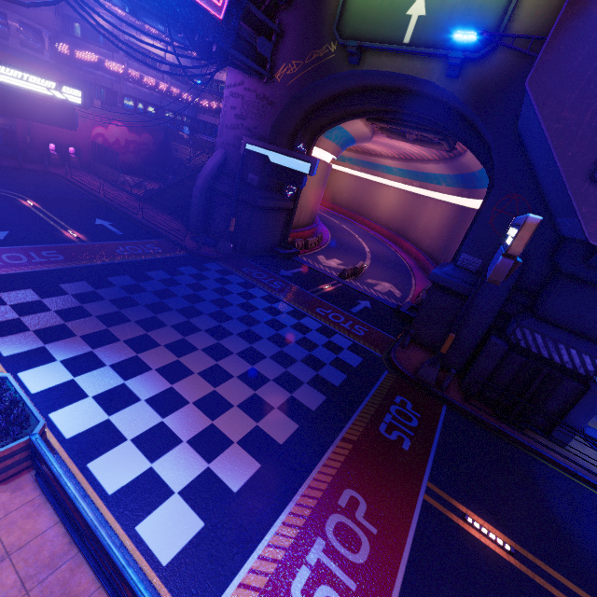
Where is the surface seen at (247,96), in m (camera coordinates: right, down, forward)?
(-3.29, -13.06, 19.30)

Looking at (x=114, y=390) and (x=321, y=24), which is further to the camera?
(x=321, y=24)

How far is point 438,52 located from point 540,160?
6.64 meters

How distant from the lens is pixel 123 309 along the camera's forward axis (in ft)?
39.0

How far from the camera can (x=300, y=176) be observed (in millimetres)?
16125

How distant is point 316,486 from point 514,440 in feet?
28.5

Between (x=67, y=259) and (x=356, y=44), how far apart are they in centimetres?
1727

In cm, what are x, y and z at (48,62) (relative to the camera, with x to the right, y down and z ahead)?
(-2401, -2266, 2872)

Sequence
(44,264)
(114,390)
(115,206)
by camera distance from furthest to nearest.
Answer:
(115,206), (44,264), (114,390)

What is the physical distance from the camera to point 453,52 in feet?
41.2

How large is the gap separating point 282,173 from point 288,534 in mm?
15869

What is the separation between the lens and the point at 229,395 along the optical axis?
945cm

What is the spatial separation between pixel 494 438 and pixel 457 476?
327cm

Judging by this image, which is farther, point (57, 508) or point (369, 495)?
point (369, 495)

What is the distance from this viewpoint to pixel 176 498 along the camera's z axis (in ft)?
21.1

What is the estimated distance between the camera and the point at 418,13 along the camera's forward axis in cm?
1311

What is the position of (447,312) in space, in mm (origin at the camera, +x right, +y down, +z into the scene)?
(7566, 688, 15180)

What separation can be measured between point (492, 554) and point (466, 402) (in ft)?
19.8

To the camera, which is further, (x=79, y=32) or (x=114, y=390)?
(x=79, y=32)

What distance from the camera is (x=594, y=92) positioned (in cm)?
786

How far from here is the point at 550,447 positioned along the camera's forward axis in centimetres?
1143

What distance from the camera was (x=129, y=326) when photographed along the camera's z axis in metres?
11.1

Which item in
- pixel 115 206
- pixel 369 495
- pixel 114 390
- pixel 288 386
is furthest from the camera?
pixel 115 206
